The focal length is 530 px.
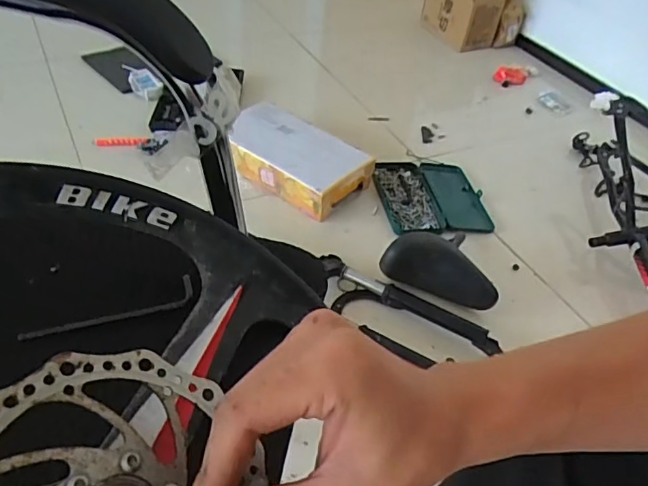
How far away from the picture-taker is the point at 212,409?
10.99 inches

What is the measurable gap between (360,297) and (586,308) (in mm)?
500

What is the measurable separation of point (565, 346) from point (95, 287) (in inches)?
13.34

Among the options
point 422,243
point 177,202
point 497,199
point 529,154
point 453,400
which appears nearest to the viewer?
point 453,400

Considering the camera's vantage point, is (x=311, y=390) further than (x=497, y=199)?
No

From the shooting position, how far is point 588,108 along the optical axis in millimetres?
1716

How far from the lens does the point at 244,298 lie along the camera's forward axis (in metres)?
0.38

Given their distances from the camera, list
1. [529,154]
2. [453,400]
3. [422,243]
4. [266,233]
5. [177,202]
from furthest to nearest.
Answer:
1. [529,154]
2. [266,233]
3. [422,243]
4. [177,202]
5. [453,400]

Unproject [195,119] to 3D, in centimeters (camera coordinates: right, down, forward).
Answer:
(-9.5, -9.1, 39.4)

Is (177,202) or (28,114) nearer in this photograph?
(177,202)

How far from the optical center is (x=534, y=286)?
1122 millimetres

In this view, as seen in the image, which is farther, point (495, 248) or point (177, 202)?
point (495, 248)

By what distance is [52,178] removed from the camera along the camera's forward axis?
322 millimetres

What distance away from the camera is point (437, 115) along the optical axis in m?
1.94

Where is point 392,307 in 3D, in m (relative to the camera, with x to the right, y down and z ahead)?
(0.130, 0.122, 1.014)

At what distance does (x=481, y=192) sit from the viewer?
1.29m

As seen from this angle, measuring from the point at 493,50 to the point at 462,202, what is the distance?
3.061 feet

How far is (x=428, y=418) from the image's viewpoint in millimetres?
215

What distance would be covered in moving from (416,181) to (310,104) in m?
0.55

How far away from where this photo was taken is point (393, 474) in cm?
20.3

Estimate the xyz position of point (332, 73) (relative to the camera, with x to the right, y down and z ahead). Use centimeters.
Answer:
(2.8, -55.0, 174.7)

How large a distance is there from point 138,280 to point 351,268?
0.65 metres

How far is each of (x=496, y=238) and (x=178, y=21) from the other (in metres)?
0.98
